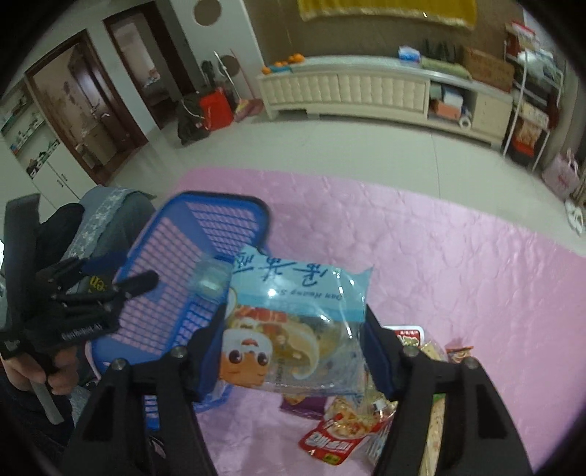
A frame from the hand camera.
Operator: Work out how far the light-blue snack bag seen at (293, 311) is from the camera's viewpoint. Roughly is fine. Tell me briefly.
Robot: Approximately 10 cm.
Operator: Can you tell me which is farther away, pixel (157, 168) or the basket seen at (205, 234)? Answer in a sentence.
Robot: Pixel (157, 168) is the farther one.
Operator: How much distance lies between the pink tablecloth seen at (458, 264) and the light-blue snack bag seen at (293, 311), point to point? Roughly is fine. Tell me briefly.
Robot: About 30 cm.
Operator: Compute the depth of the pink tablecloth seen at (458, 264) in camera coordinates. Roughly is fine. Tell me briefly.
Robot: Estimated at 27 cm.
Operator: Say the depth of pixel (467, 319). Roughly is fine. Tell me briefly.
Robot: Somewhere near 23 cm.
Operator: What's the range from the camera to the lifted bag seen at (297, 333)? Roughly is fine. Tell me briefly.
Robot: 10 cm from the camera.
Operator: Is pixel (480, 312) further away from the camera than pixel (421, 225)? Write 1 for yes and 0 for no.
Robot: 0
